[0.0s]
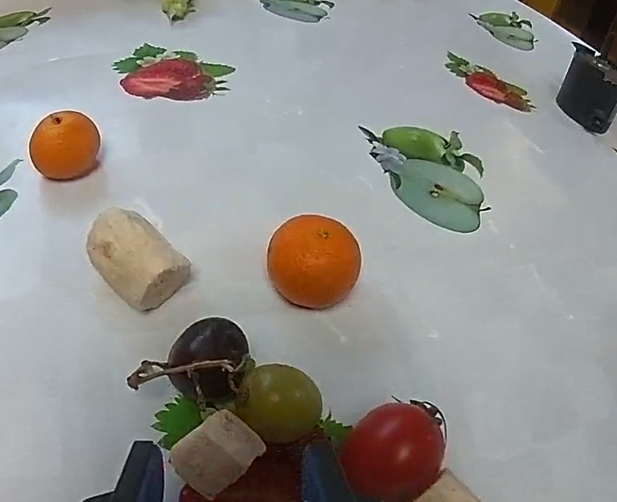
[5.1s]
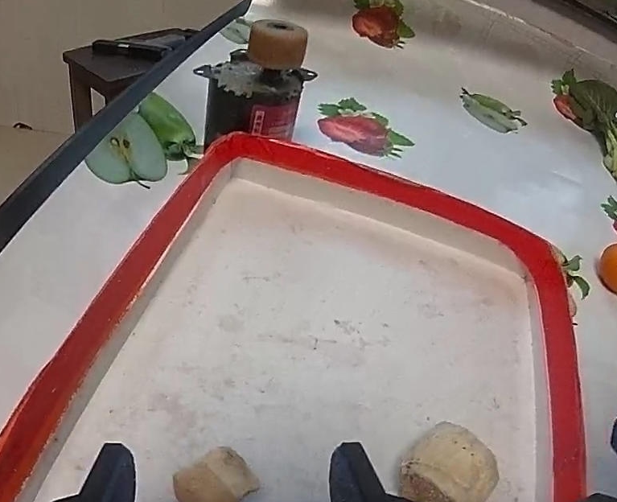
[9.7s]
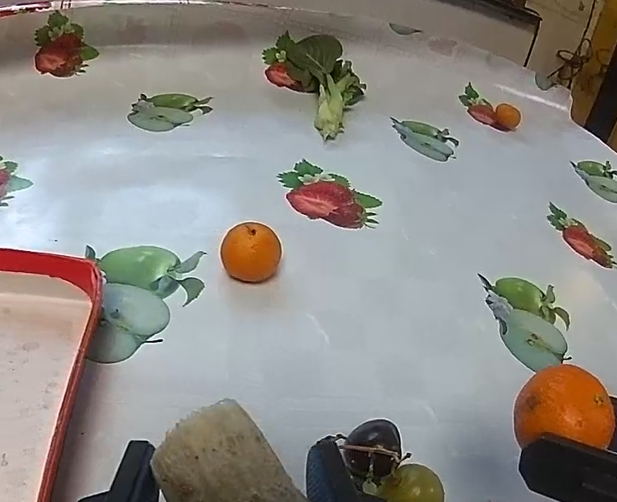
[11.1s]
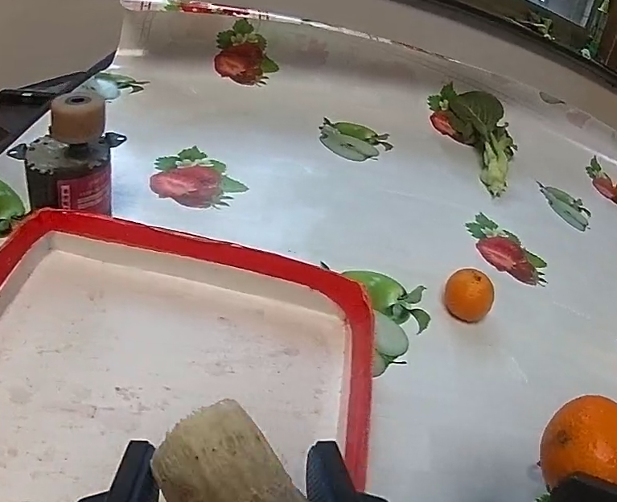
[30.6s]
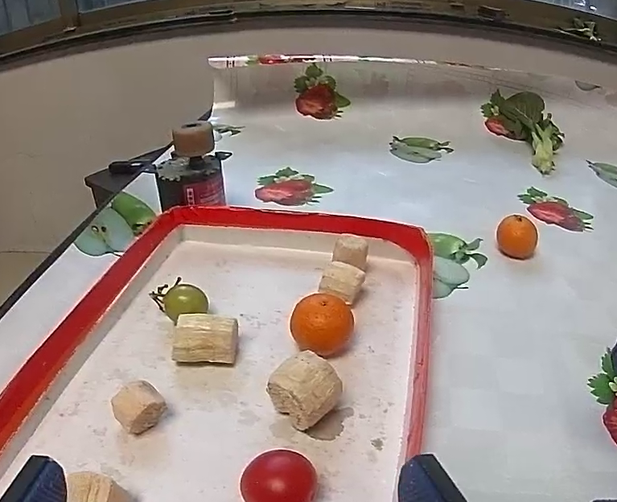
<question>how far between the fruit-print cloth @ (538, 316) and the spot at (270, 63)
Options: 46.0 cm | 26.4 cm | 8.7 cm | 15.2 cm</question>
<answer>46.0 cm</answer>
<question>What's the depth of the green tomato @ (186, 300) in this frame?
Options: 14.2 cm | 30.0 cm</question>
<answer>30.0 cm</answer>
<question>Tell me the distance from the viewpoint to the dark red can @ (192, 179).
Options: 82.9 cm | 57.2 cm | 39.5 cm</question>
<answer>39.5 cm</answer>
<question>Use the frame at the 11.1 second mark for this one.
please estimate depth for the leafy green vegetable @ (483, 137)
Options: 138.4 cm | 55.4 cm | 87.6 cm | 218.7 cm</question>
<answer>55.4 cm</answer>
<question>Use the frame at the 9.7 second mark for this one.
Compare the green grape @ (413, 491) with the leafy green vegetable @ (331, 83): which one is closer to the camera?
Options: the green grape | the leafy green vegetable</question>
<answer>the green grape</answer>
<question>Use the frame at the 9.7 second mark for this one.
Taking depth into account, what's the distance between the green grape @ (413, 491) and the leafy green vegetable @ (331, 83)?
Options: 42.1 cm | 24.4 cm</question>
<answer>42.1 cm</answer>
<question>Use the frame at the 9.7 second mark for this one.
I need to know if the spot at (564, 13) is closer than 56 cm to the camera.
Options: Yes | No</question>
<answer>No</answer>
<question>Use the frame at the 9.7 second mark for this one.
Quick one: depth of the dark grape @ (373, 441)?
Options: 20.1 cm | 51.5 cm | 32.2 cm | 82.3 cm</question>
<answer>20.1 cm</answer>
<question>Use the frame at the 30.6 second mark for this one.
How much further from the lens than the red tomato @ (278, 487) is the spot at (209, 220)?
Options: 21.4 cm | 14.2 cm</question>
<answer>21.4 cm</answer>
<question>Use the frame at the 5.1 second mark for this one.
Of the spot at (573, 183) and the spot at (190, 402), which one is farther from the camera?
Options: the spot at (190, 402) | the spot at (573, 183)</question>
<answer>the spot at (573, 183)</answer>
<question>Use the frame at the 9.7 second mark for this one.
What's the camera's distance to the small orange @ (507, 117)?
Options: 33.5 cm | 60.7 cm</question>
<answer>60.7 cm</answer>
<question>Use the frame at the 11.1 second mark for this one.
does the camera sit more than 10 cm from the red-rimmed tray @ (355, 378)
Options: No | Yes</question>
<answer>Yes</answer>
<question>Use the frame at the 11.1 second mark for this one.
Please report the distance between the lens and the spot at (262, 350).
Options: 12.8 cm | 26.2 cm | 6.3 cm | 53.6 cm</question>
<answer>26.2 cm</answer>
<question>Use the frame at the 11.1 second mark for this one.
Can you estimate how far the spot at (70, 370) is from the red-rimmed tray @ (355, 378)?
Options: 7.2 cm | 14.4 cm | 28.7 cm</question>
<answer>14.4 cm</answer>
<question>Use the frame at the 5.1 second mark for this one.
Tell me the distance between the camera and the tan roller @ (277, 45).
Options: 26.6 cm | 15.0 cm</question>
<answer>26.6 cm</answer>
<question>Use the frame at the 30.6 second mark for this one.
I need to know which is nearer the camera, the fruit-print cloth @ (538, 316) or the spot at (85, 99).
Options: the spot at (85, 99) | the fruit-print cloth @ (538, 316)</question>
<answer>the fruit-print cloth @ (538, 316)</answer>
